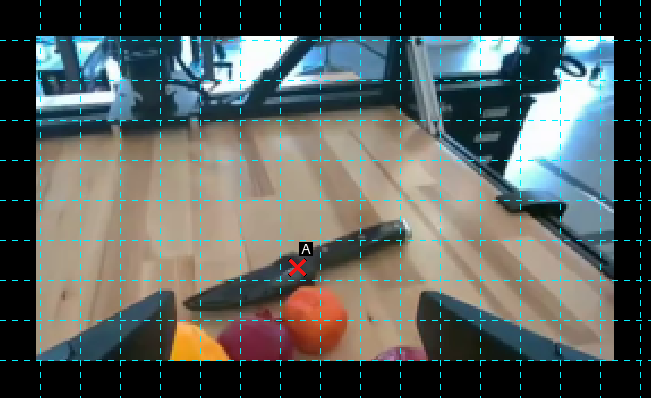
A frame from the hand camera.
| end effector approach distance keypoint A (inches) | 7.2 |
